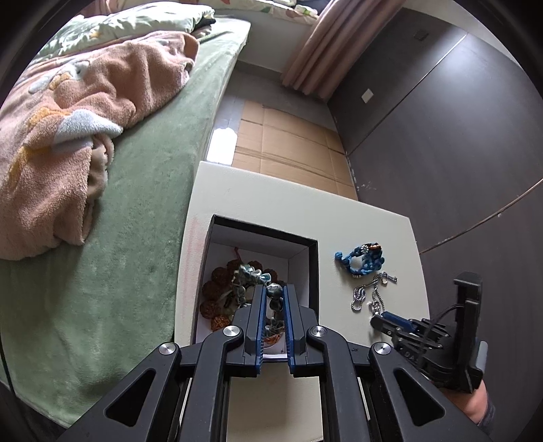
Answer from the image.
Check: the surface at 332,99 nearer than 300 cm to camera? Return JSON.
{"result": true}
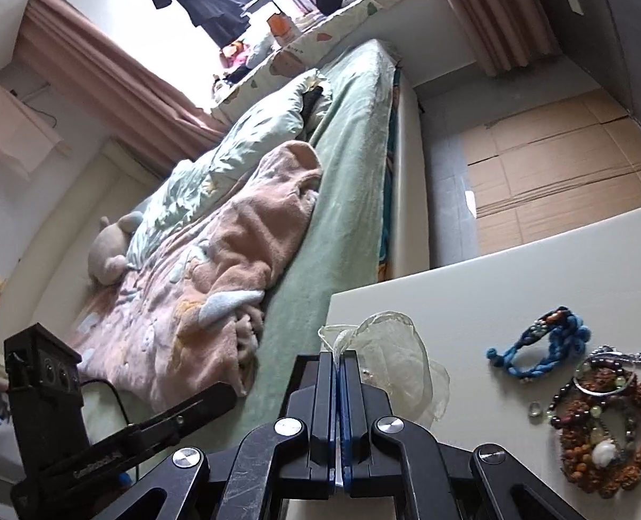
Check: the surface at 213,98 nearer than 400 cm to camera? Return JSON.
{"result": true}
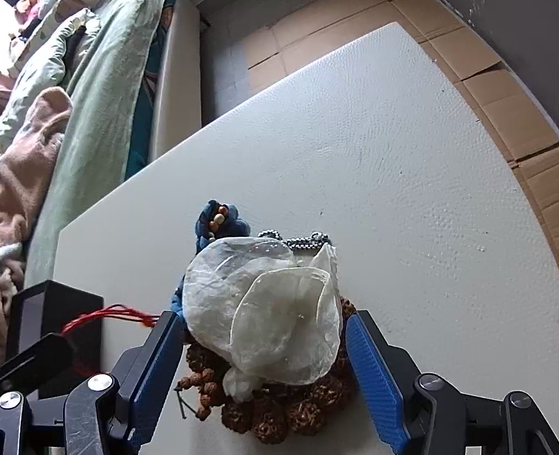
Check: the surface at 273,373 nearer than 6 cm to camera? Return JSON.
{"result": false}
